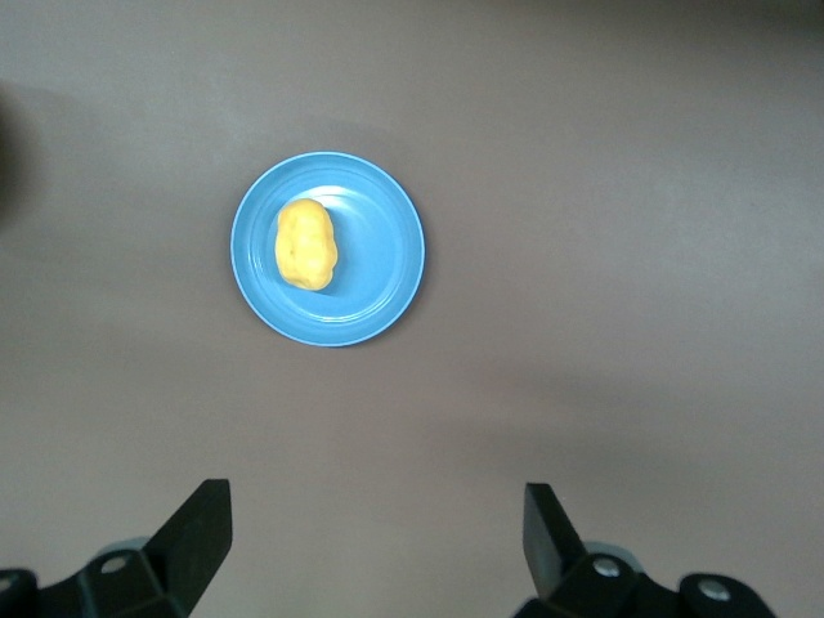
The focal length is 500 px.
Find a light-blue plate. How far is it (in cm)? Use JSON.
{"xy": [379, 232], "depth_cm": 52.3}
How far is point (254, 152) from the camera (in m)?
0.517
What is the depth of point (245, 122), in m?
0.513
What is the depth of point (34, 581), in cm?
11.0
